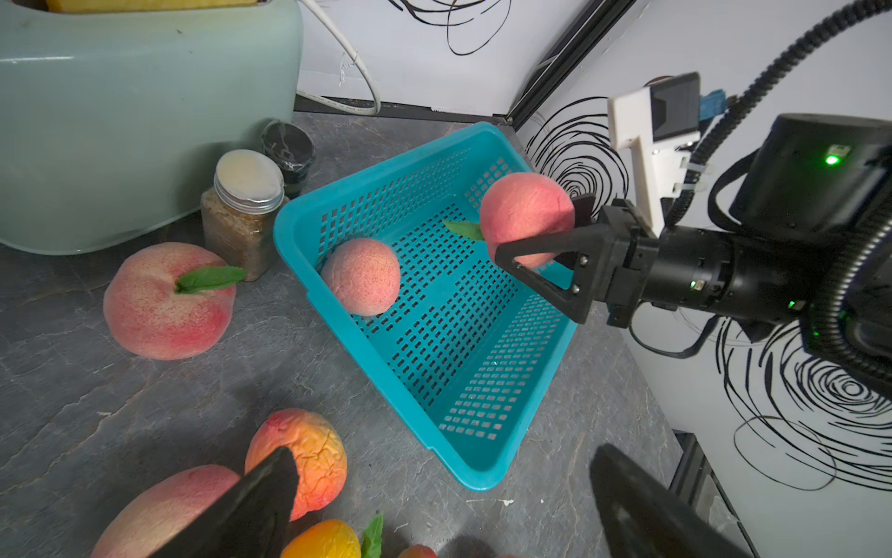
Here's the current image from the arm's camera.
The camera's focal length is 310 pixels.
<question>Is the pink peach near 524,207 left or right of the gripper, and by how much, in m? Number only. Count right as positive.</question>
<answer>+0.059</answer>
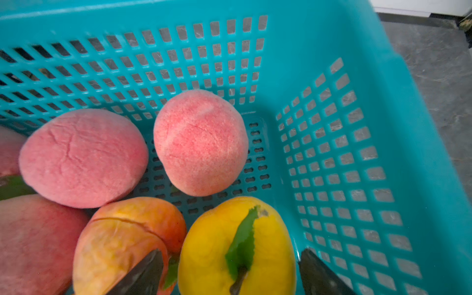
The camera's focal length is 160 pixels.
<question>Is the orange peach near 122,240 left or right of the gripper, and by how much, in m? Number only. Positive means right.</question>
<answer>-0.065</answer>
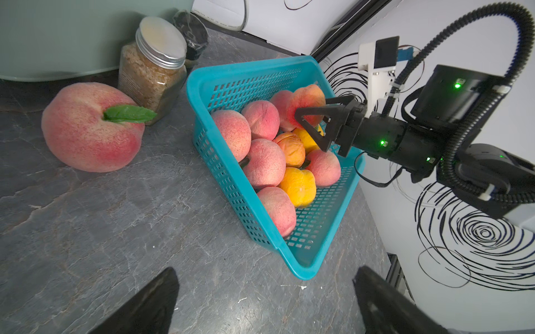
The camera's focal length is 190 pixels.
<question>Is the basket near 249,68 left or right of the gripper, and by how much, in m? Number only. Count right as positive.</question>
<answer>-0.023</answer>
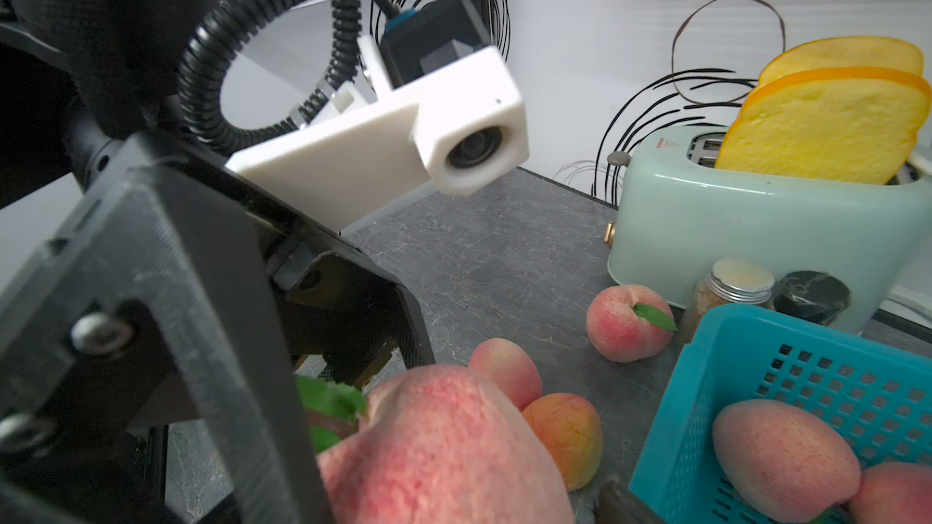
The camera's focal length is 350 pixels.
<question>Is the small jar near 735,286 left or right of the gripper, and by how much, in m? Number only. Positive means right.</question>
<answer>+0.248</answer>
